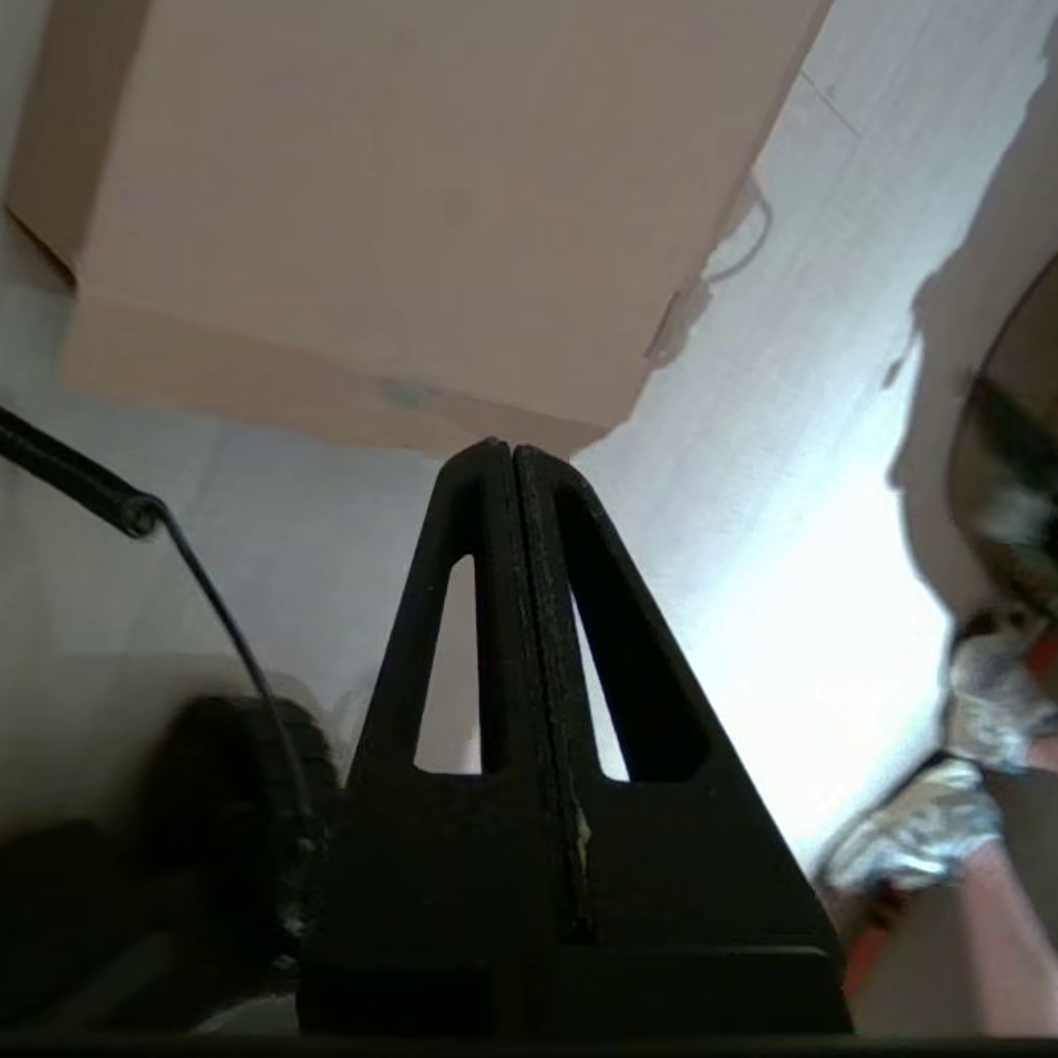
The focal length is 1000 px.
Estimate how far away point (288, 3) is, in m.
0.37
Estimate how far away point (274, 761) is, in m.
0.58
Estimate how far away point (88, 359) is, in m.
0.40
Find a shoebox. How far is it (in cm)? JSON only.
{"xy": [424, 172], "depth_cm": 43.0}
